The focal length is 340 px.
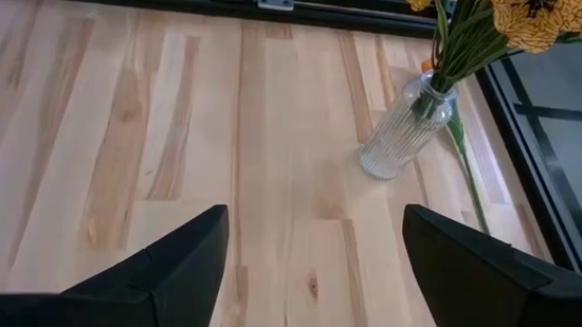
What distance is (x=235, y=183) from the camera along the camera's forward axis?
359mm

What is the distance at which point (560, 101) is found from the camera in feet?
5.962

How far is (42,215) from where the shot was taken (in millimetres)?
311

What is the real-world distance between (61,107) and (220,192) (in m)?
0.198

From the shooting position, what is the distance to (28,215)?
309 mm

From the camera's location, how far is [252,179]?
36.5cm

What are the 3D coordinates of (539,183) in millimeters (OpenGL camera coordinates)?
(297, -24, -406)

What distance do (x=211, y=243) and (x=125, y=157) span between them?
12.11 inches

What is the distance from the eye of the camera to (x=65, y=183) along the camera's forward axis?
1.078 feet

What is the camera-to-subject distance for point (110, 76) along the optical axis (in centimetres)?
40.0

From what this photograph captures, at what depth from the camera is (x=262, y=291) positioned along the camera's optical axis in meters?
0.311

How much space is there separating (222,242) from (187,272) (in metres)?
0.025

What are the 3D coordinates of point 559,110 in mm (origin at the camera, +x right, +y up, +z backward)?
(1415, 279, -1784)

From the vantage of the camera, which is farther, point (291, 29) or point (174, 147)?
point (291, 29)

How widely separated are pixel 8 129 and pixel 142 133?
0.129 metres

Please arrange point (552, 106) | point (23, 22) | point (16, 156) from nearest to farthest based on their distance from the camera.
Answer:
point (16, 156)
point (23, 22)
point (552, 106)

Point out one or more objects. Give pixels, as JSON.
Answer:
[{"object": "ribbed glass vase", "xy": [405, 130]}]

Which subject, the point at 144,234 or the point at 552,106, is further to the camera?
the point at 552,106
